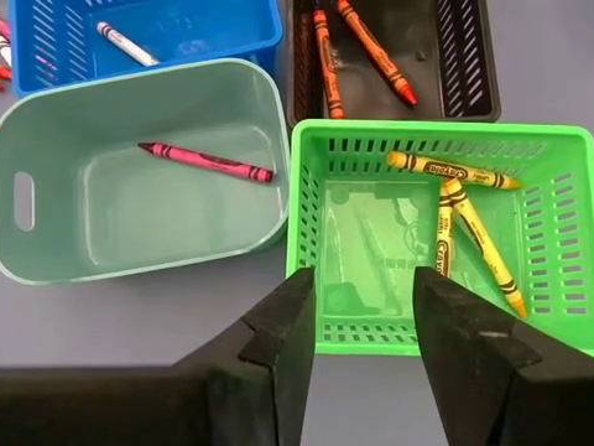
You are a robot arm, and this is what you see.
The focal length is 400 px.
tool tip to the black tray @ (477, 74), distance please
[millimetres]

172mm

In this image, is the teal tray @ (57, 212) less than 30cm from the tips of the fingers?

yes

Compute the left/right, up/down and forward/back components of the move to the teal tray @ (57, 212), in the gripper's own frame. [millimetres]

left by 173mm / down by 23mm / forward by 131mm

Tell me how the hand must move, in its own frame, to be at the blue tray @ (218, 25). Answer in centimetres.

left by 8.9cm / up by 8.6cm / forward by 22.1cm

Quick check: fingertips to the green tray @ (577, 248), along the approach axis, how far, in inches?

3.6in

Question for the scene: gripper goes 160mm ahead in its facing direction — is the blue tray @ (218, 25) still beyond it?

yes

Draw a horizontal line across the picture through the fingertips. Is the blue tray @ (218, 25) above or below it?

above

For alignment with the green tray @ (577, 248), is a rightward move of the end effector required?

yes

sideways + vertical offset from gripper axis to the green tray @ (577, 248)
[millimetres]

right by 117mm / down by 29mm

